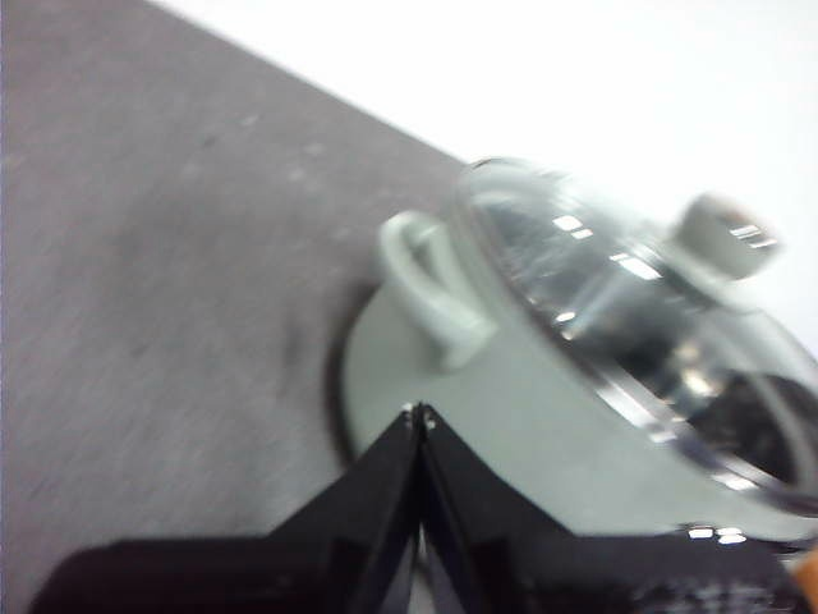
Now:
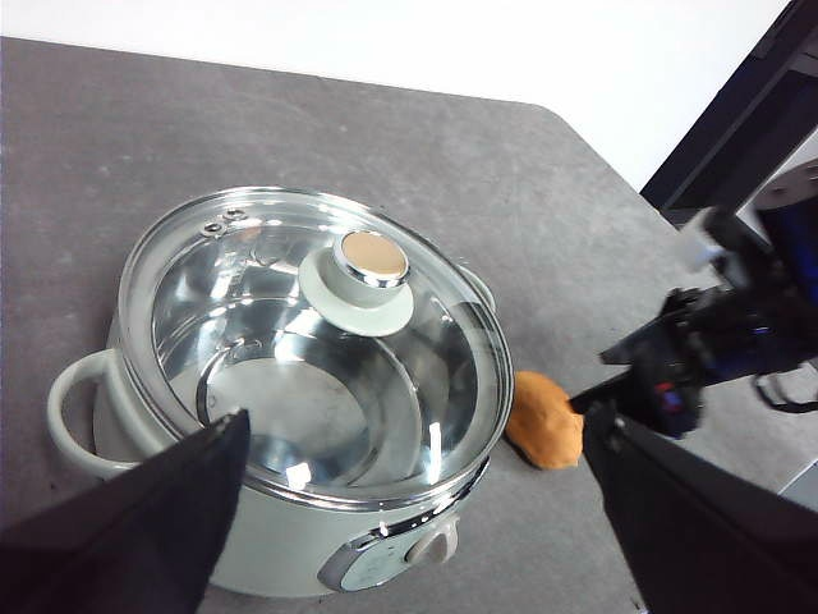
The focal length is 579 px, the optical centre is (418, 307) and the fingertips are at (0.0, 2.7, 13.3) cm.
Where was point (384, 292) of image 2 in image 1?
[750, 252]
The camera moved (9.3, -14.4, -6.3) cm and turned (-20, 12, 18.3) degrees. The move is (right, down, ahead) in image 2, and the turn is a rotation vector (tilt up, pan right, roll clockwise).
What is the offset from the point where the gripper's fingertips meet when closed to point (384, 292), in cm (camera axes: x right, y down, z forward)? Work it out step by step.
In image 1: (750, 252)
Lens distortion: small
Without the rotation = (750, 252) rotated by (20, -12, -18.3) degrees = (569, -41)
Parallax in y = -41 - 292 = -333 px
Pixels from centre = -41 - 307 = -348 px
Depth = (focal length * move down - pixels from centre * move ahead) / parallax = (579 * (-14.4) - (-348) * (-6.3)) / (-333) = (-8337.6 - 2192.4) / (-333) = -10530 / (-333) = 31.6 cm
Right of the camera = (x - centre x) * depth / focal length = (384 - 418) * 31.6 / 579 = -1.9 cm
Down from the camera = (y - centre y) * depth / focal length = (292 - 307) * 31.6 / 579 = -0.8 cm
Offset = (right, down, depth) - fingertips = (-1.9, -0.8, 31.6) - (0.0, 2.7, 13.3) = (-1.9, -3.5, 18.3) cm
Would the fingertips close on that exact spot? no
